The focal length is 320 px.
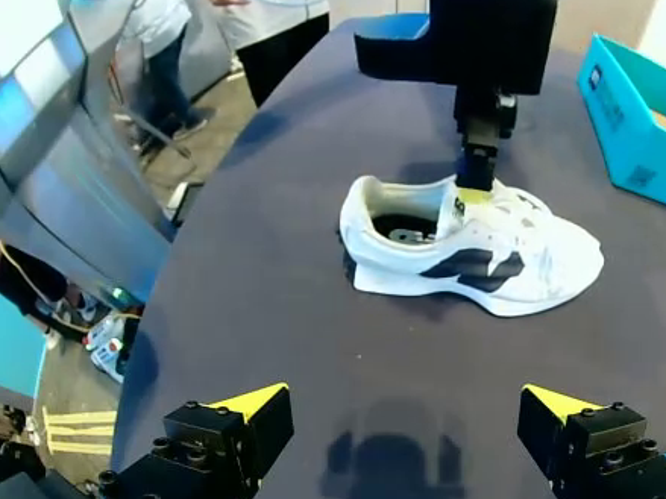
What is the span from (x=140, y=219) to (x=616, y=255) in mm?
905

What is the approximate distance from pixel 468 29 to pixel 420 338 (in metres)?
0.28

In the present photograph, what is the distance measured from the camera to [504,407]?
0.829 feet

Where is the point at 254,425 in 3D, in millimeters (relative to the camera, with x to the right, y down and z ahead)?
(-27, 53, 87)

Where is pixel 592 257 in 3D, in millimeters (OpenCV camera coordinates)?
(270, 3, 256)

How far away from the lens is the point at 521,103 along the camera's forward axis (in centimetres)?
47.5

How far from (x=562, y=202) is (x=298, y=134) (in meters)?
0.42

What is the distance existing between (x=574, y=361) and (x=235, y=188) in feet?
1.66

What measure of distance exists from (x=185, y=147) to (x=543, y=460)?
2.27 m

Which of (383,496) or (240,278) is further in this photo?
(240,278)

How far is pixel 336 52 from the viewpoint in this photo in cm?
66.6

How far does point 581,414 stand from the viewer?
57 millimetres

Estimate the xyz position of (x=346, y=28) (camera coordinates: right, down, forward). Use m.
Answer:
(0.000, -0.628, 0.754)

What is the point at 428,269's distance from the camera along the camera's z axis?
0.920ft

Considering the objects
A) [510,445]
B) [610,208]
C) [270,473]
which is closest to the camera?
[510,445]

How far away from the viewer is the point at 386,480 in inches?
9.60

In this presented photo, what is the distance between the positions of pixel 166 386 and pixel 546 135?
2.217ft

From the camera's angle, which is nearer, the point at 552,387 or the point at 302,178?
the point at 552,387

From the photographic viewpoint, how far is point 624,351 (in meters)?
0.24

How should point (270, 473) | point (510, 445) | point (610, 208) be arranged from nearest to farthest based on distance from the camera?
point (510, 445) → point (270, 473) → point (610, 208)

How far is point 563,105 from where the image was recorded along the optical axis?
0.46m

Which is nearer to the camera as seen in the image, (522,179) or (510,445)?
(510,445)

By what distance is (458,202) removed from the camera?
0.26 m
